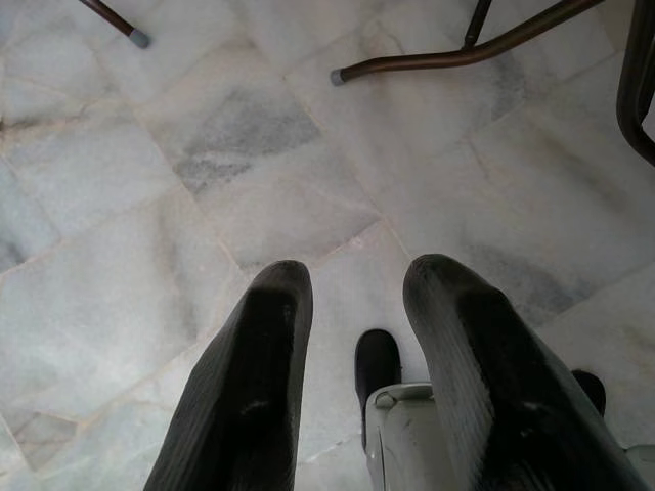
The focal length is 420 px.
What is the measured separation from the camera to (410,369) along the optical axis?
2.104 feet

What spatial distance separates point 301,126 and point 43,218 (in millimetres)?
471

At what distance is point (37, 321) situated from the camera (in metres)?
0.69

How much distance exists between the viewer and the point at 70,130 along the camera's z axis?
2.419ft

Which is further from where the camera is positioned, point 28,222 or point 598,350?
point 28,222

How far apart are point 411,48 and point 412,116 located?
0.13 m

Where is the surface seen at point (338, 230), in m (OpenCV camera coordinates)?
(0.013, -0.024, 0.680)

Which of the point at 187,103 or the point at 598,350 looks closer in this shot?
the point at 598,350

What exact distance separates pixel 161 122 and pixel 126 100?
8.0 centimetres

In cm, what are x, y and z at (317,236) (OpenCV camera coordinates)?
(-2.1, -1.4, 68.1)

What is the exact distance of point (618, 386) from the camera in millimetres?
626

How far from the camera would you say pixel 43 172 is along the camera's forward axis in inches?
28.67

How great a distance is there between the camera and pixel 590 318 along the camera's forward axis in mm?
643

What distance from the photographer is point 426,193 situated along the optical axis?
68.3cm

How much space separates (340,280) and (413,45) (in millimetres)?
430

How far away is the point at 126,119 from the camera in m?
0.73

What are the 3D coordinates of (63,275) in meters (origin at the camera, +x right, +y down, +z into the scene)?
(-0.447, 0.051, 0.697)

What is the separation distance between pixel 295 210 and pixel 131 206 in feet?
0.92

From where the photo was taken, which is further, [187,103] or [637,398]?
[187,103]

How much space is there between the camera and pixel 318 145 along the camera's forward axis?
0.70 metres

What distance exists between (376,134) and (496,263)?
0.946 ft
